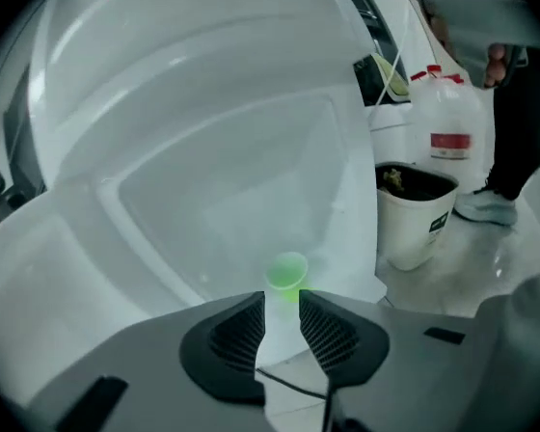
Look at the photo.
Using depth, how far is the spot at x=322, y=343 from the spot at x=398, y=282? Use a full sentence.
The spot at x=322, y=343 and the spot at x=398, y=282 are 34.6 cm apart.
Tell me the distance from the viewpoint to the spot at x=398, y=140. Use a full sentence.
From the viewpoint of this photo, the spot at x=398, y=140 is 43.0 cm away.
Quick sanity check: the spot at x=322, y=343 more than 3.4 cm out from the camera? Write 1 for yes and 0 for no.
1
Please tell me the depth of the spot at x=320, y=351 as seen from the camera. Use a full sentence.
Looking through the camera, the spot at x=320, y=351 is about 6.8 cm away.
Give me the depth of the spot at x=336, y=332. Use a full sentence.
Looking through the camera, the spot at x=336, y=332 is about 5.8 cm away.
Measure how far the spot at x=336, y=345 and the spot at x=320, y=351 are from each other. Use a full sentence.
A string stretched from the spot at x=336, y=345 to the spot at x=320, y=351 would measure 2.1 cm.
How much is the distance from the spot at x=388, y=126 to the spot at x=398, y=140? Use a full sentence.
Between the spot at x=388, y=126 and the spot at x=398, y=140, the distance is 7.2 cm.
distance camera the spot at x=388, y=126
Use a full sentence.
From the look of it, the spot at x=388, y=126 is 42.4 cm from the camera.
